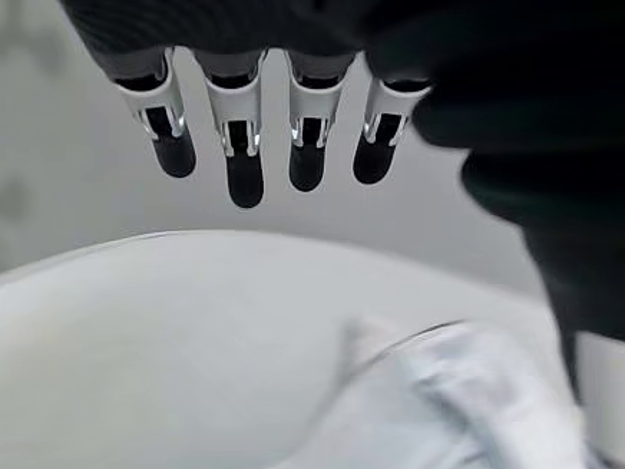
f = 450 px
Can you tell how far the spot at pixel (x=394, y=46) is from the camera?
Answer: 5.9 cm
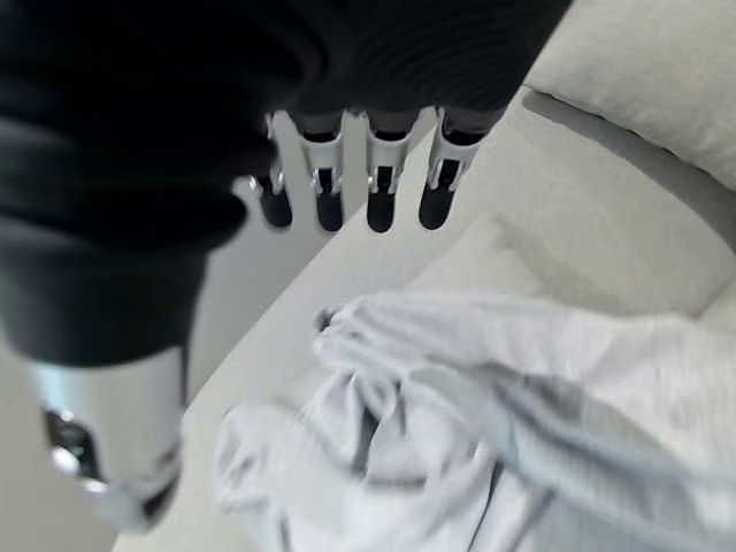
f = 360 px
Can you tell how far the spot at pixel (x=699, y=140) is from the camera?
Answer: 32.9 cm
